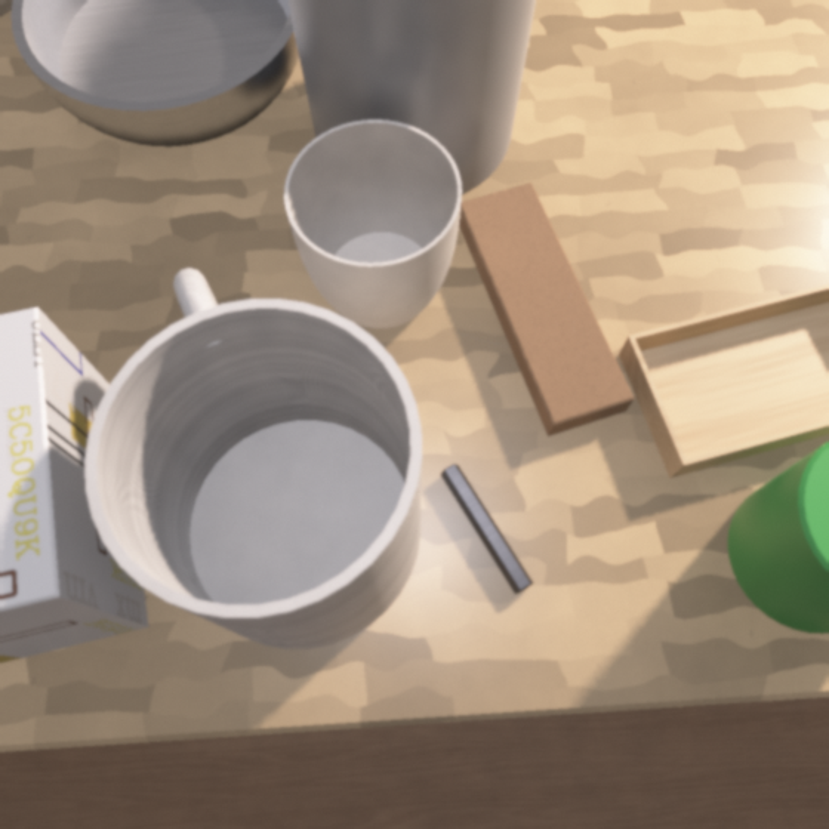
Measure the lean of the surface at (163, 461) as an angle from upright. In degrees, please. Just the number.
0
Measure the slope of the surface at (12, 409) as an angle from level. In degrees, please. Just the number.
0
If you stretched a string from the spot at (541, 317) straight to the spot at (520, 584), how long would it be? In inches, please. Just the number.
4.1
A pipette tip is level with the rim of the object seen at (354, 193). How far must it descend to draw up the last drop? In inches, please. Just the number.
2.3
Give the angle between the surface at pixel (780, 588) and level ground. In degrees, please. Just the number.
90
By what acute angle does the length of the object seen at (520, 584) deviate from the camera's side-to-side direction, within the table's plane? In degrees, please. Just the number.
60
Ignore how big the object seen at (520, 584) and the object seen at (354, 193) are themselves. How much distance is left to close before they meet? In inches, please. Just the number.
2.4
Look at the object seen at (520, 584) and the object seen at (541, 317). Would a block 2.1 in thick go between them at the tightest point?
No.
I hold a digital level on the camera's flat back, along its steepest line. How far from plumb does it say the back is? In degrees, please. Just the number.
69
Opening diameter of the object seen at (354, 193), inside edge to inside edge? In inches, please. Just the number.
2.4
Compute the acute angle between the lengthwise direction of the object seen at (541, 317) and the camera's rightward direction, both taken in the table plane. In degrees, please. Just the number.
72
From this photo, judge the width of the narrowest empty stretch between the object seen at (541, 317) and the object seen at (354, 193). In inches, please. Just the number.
0.5
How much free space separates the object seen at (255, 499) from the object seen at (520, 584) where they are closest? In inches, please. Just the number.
0.4
